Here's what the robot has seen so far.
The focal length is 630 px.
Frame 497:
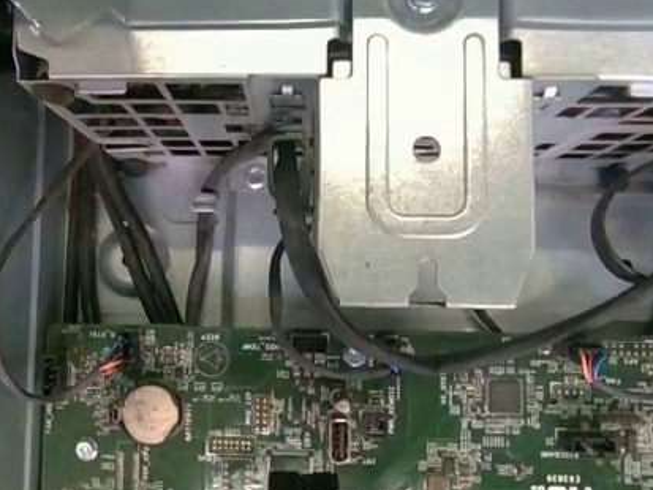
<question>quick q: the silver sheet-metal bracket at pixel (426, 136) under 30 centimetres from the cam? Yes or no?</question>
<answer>yes</answer>
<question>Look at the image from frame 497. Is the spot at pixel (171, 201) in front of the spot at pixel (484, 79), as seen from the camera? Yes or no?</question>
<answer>no</answer>
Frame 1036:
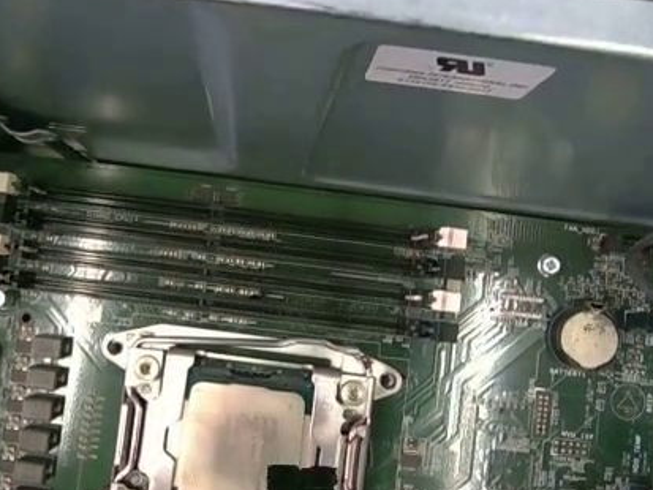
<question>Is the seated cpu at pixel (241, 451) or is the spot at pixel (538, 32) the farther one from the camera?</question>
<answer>the seated cpu at pixel (241, 451)</answer>
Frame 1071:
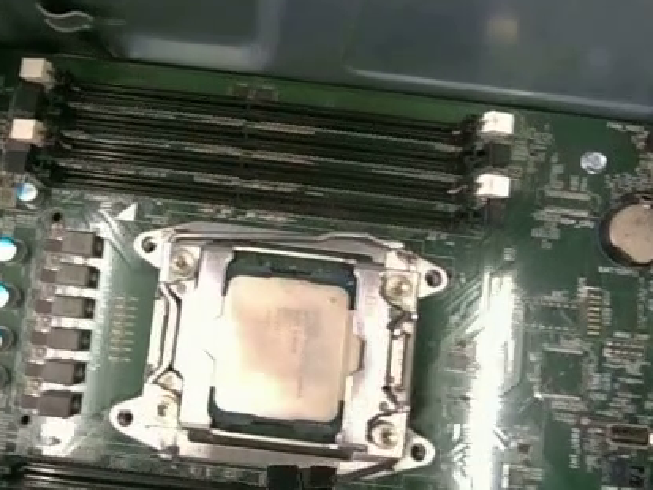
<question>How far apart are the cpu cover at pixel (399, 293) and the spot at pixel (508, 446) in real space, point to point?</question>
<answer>roughly 6.1 centimetres</answer>
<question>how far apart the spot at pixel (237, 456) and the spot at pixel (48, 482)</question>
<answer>roughly 6.0 centimetres</answer>
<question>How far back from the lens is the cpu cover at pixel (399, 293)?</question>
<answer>roughly 20.4 centimetres</answer>
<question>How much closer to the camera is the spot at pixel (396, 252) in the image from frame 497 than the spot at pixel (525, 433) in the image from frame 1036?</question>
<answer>8.0 centimetres</answer>
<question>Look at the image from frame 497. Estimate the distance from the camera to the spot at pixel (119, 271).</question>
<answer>roughly 23.4 centimetres</answer>
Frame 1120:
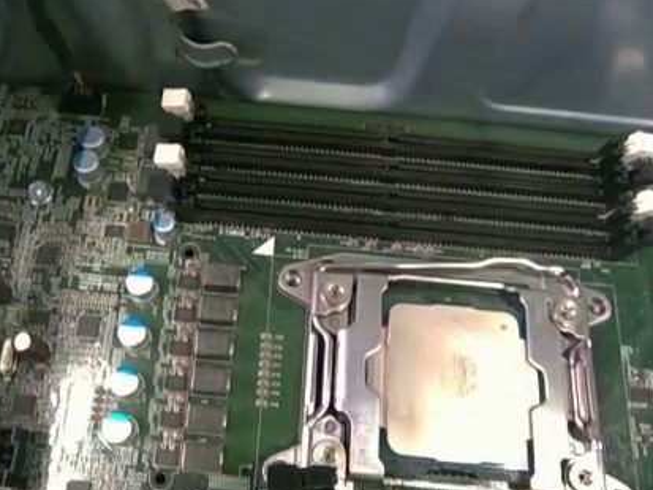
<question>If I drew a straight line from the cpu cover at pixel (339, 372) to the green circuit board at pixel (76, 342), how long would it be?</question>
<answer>roughly 7.6 centimetres</answer>
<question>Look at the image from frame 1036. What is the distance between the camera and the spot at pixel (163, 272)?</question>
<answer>roughly 21.1 centimetres</answer>
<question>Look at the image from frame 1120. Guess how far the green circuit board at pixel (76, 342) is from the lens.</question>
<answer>roughly 17.5 centimetres</answer>
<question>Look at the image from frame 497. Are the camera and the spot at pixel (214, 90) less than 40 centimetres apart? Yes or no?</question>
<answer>yes</answer>
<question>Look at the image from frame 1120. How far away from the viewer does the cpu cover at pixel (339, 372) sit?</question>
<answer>roughly 17.7 centimetres</answer>
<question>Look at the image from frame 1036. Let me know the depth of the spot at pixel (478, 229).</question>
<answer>roughly 22.7 centimetres</answer>
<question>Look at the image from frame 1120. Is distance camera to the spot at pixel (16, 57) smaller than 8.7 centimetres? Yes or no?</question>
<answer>no</answer>
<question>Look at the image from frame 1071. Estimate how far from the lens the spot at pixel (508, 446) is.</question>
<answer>roughly 20.7 centimetres</answer>
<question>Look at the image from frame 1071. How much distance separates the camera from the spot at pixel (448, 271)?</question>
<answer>roughly 21.3 centimetres</answer>
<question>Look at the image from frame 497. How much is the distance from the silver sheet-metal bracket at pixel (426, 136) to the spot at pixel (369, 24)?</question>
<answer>roughly 2.9 centimetres</answer>
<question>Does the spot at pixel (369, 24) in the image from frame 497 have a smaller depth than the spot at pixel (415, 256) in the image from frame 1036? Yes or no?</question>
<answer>yes</answer>
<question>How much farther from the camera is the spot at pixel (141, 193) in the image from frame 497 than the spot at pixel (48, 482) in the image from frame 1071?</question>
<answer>5.4 centimetres</answer>
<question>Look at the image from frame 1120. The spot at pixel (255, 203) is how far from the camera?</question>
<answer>roughly 19.8 centimetres</answer>
